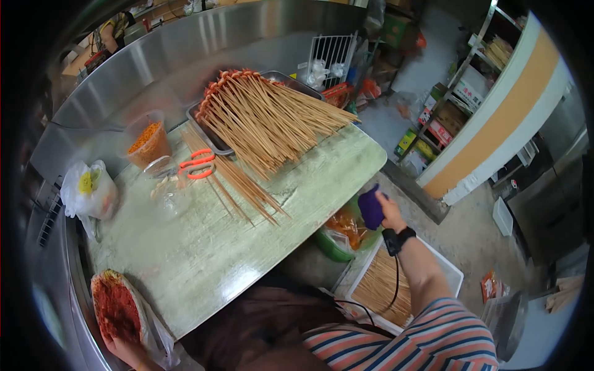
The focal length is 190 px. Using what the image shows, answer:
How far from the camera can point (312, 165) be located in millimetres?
485

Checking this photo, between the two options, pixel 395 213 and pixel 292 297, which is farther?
pixel 395 213

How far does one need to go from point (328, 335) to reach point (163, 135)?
0.571 metres

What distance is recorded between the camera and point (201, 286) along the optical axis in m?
0.323

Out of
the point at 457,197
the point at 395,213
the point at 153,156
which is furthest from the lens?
the point at 457,197

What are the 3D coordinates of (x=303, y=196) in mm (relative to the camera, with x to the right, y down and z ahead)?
(-6, 0, 444)

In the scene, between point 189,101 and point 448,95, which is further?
point 448,95

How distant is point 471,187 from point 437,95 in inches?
45.99

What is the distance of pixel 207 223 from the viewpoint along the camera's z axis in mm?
385

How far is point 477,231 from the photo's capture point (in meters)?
1.112

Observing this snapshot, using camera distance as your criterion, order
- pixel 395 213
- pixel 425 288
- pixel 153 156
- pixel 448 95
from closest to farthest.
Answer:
pixel 425 288
pixel 153 156
pixel 395 213
pixel 448 95

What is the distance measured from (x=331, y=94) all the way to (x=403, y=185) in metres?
0.769

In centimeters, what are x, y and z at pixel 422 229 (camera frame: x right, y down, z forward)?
(75.2, 21.5, 106.0)

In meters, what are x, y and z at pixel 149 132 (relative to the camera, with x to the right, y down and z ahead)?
(-0.434, -0.176, 0.372)

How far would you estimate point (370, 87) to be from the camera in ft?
5.251

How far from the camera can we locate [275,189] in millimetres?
442

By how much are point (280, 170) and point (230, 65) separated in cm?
55.3

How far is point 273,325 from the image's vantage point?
0.325m

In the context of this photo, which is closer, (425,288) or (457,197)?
(425,288)

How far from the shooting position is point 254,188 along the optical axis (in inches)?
17.08

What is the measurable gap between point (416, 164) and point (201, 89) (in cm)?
166.1

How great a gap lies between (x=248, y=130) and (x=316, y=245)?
625 mm

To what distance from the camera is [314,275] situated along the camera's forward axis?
2.906 ft
